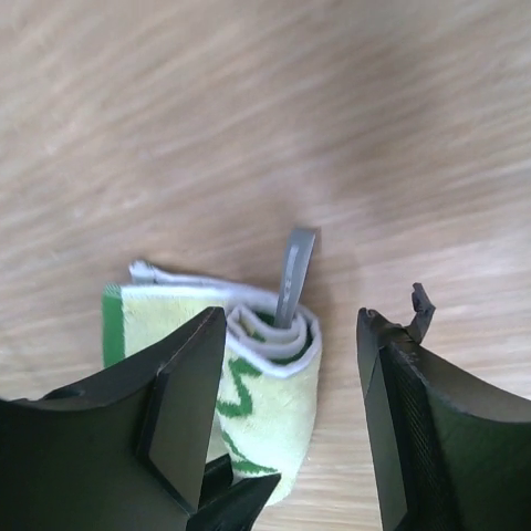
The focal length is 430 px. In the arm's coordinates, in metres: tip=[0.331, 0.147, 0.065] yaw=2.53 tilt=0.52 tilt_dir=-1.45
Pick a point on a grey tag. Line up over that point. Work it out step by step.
Grey tag: at (301, 240)
Spot straight below the gripper: (334, 250)
Gap right in the image ≈ -0.015 m
Gap up in the image ≈ 0.003 m
Image right, in the arm's axes = (cos(yaw), sin(yaw)) = (cos(2.53), sin(2.53)) = (-0.819, 0.574)
Image up, in the arm's axes = (-sin(yaw), cos(yaw)) = (-0.574, -0.819)
Move = gap right · image right + gap up · image up = -0.015 · (-0.819, 0.574) + 0.003 · (-0.574, -0.819) = (0.011, -0.011) m
Target = tip + move = (0.331, 0.147) + (0.011, -0.011) = (0.342, 0.136) m
Distance to move = √(0.011² + (-0.011)²) = 0.016 m
Already lined up (within 0.02 m)? 0.016 < 0.02, so yes
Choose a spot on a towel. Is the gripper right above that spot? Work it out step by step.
Towel: at (267, 397)
Spot straight below the gripper: (334, 250)
Gap right in the image ≈ -0.018 m
Gap up in the image ≈ -0.064 m
Image right, in the arm's axes = (cos(yaw), sin(yaw)) = (cos(2.53), sin(2.53)) = (-0.819, 0.574)
Image up, in the arm's axes = (-sin(yaw), cos(yaw)) = (-0.574, -0.819)
Move = gap right · image right + gap up · image up = -0.018 · (-0.819, 0.574) + (-0.064) · (-0.574, -0.819) = (0.051, 0.042) m
Target = tip + move = (0.331, 0.147) + (0.051, 0.042) = (0.382, 0.189) m
Distance to move = √(0.051² + 0.042²) = 0.066 m
Lined up (within 0.02 m)? 0.066 ≥ 0.02, so no
